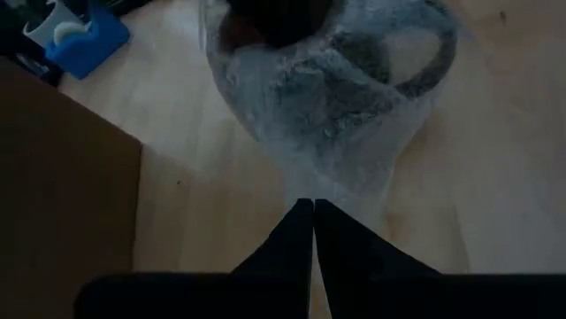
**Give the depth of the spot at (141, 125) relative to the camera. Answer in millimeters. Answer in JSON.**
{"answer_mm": 349}

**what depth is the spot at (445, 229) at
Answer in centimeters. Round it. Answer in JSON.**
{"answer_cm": 18}

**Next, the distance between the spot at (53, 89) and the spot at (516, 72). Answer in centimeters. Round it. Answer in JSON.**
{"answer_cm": 37}

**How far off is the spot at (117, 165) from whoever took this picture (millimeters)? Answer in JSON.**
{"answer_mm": 284}

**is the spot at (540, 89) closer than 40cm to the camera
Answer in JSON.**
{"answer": true}

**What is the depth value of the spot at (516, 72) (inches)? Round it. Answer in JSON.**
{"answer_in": 8}

